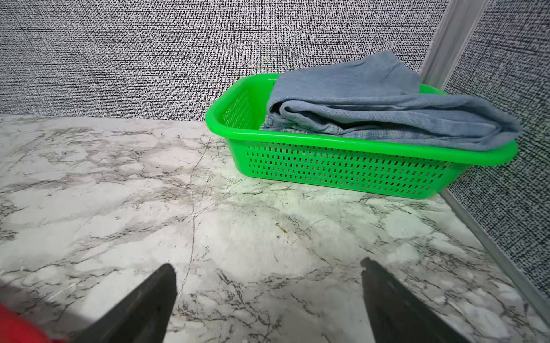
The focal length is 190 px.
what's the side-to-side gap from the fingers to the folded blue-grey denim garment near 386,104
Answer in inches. 5 inches right
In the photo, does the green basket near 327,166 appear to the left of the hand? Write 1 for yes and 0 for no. 0
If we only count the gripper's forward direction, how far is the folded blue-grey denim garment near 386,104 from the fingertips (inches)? 6 inches
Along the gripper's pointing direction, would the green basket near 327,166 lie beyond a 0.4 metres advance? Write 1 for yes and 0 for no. 0
